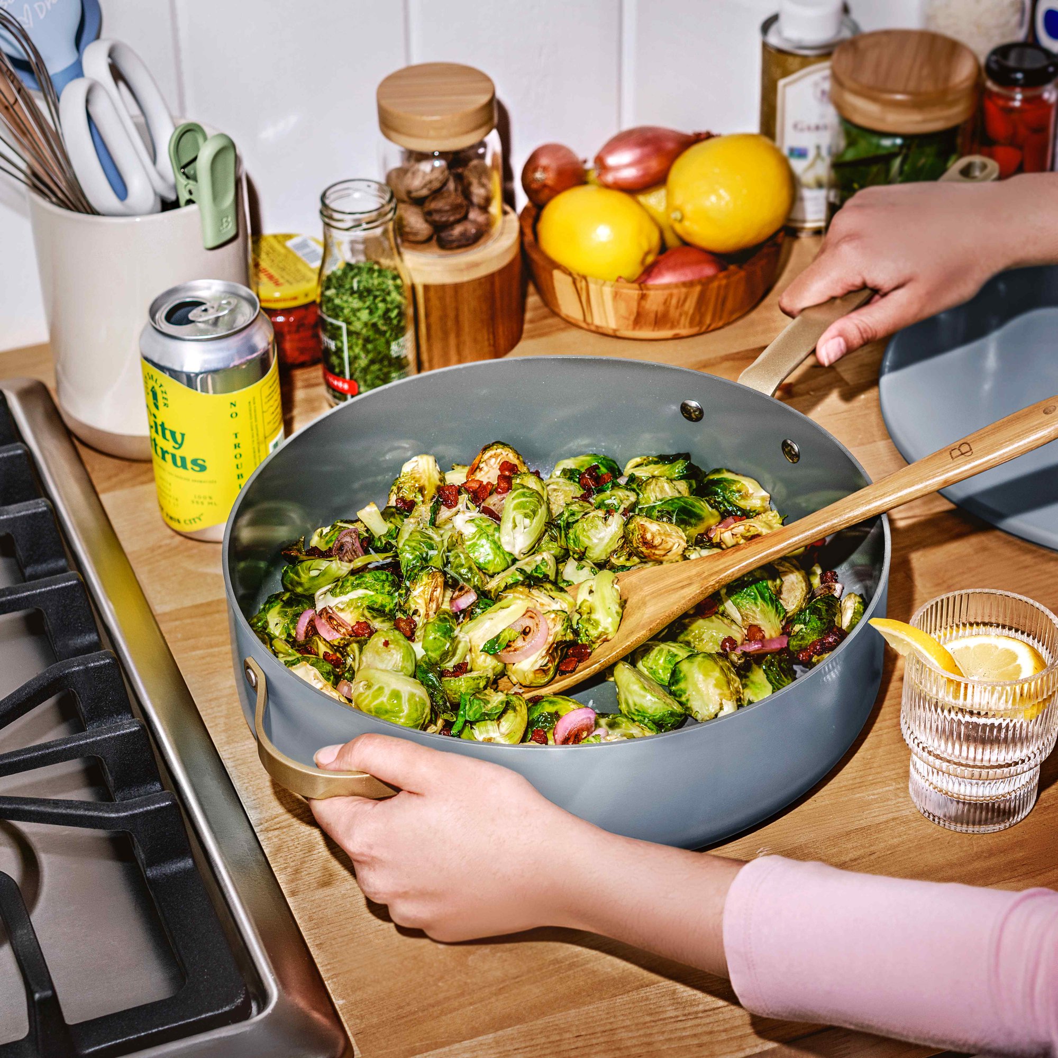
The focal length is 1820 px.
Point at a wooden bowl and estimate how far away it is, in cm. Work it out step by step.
Position in the image: (653, 299)
Opposite edges: (536, 289), (763, 295)
Size in pixels = sqrt((763 - 536)^2 + (295 - 289)^2) = 227 px
True size ≈ 12.6 cm
Distance = focal length * true size / size in pixels = 1820 * 12.6 / 227 = 101.0 cm
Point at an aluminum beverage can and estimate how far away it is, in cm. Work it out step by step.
Position in the image: (207, 400)
Opposite edges: (203, 537), (211, 279)
Size in pixels = sqrt((211 - 203)^2 + (537 - 279)^2) = 258 px
True size ≈ 12.1 cm
Distance = focal length * true size / size in pixels = 1820 * 12.1 / 258 = 85.4 cm
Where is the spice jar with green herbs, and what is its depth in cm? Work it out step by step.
Position in the image: (362, 292)
Opposite edges: (357, 180), (366, 389)
Size in pixels = sqrt((366 - 357)^2 + (389 - 180)^2) = 209 px
True size ≈ 10.7 cm
Distance = focal length * true size / size in pixels = 1820 * 10.7 / 209 = 93.2 cm
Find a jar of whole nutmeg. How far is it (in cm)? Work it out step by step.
Position in the image: (442, 155)
Opposite edges: (429, 62), (453, 251)
Size in pixels = sqrt((453 - 429)^2 + (251 - 62)^2) = 191 px
True size ≈ 10.0 cm
Distance = focal length * true size / size in pixels = 1820 * 10.0 / 191 = 95.3 cm
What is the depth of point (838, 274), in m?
0.92
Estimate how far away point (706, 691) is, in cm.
79.5
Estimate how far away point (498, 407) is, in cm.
90.0
